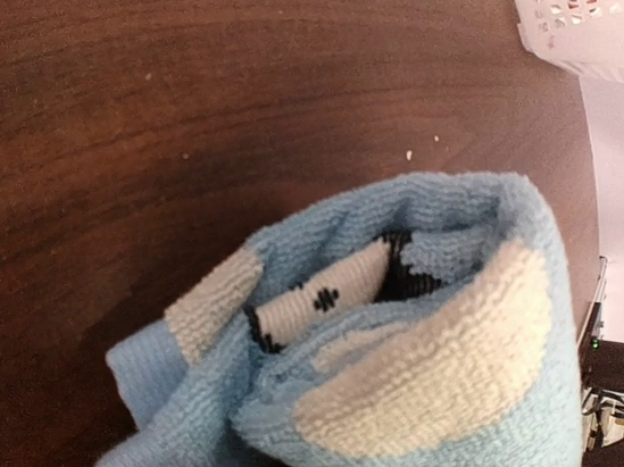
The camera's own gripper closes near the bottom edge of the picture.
To land the fingertips on the white basket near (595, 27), translate the gripper 18cm right, 16cm up and 15cm forward.
To line the gripper up with the blue towel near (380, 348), it should move 1cm right and 5cm up.
Along the camera's viewing axis, the blue towel is 6cm out.
